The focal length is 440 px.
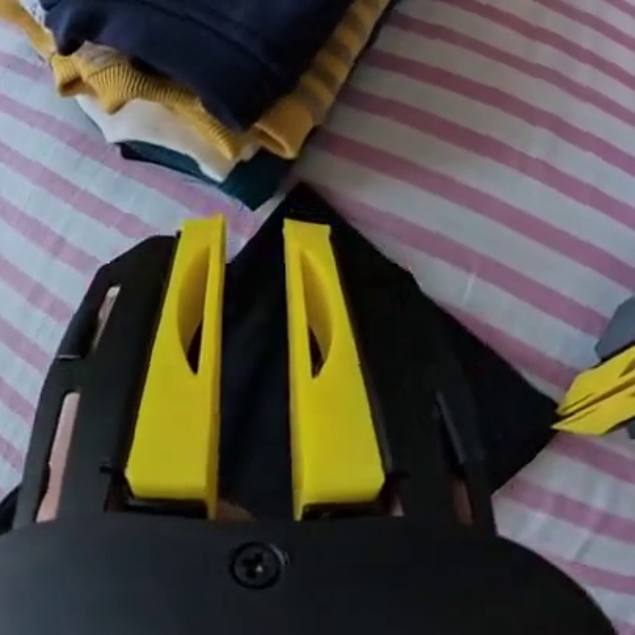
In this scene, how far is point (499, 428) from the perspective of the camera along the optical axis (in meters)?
0.238

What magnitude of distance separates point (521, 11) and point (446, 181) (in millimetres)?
152

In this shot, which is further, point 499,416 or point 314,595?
point 499,416

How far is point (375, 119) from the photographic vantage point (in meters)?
0.257

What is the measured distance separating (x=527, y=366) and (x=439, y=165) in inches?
5.06

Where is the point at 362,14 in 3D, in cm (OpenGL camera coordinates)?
(2.6, 14.0, -17.7)

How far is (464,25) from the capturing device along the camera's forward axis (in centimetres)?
25.5

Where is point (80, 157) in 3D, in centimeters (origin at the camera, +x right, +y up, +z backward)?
(-16.3, 10.6, -26.0)

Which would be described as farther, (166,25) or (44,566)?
(166,25)

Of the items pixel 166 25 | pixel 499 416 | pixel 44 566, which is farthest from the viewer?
pixel 499 416

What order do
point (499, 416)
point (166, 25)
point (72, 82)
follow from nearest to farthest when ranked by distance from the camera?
1. point (166, 25)
2. point (72, 82)
3. point (499, 416)

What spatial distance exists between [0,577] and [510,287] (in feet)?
0.849

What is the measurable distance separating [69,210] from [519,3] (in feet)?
1.173

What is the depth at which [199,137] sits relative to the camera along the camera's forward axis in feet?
0.626

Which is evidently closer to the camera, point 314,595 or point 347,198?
point 314,595

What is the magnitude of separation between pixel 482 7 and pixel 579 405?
268 mm

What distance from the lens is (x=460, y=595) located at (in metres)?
0.054

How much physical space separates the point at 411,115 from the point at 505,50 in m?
0.089

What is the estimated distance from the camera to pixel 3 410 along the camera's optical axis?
0.818ft

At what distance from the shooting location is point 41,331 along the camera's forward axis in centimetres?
25.3

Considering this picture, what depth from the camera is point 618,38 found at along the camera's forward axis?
0.822ft

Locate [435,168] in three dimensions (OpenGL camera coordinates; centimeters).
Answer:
(7.3, 8.7, -25.3)

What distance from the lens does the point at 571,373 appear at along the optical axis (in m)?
0.245
